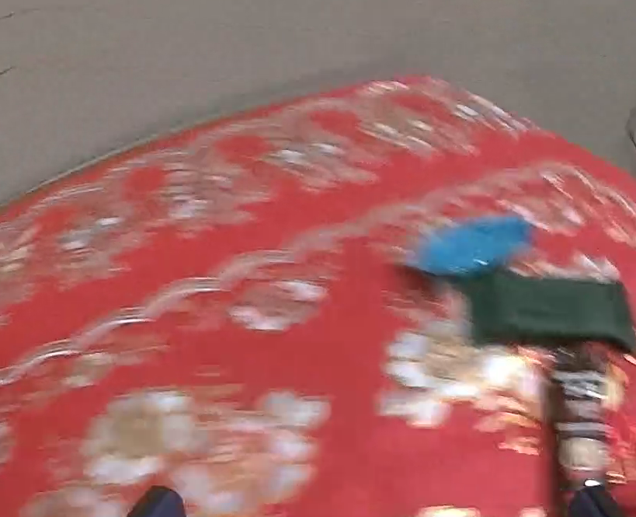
<question>Compare the depth of pixel x=432, y=276 and pixel x=116, y=464. Which is farther?</question>
<answer>Pixel x=432, y=276.</answer>
<question>How big is the depth gap between pixel x=66, y=241 and pixel x=635, y=410?</question>
<answer>Approximately 0.205 metres.</answer>
<question>In terms of distance from the camera, by what margin does pixel x=373, y=310 exceed pixel x=329, y=398?</question>
<answer>Approximately 0.043 metres.</answer>
<question>depth from camera for pixel x=340, y=69</question>
<answer>Approximately 0.628 metres.</answer>
<question>Distance from pixel x=66, y=241 to pixel x=116, y=464?</question>
<answer>Approximately 0.252 metres.</answer>
<question>How far are pixel x=432, y=276 and pixel x=373, y=310 from each other?</question>
<answer>Approximately 0.043 metres.</answer>
